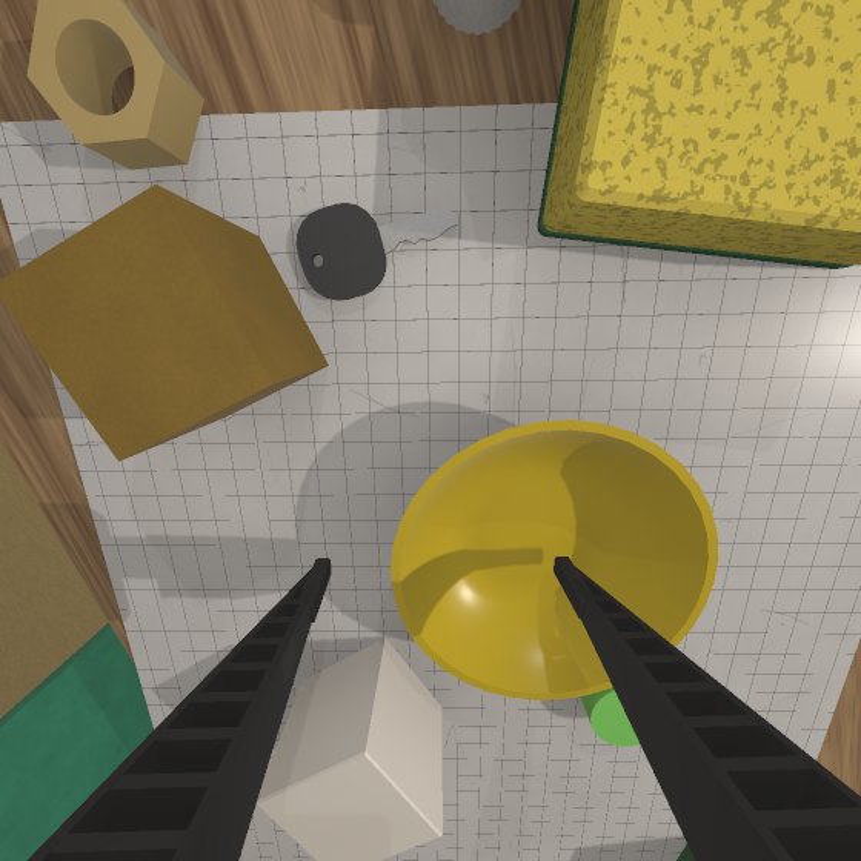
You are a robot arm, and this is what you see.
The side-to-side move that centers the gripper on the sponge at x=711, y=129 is 2.1 in right.
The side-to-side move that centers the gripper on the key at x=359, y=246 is 1.1 in left.
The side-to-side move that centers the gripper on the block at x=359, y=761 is 1.1 in left.
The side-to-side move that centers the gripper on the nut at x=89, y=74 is 3.9 in left.
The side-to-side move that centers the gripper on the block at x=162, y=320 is 2.6 in left.
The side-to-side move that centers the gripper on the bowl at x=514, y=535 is 1.1 in right.
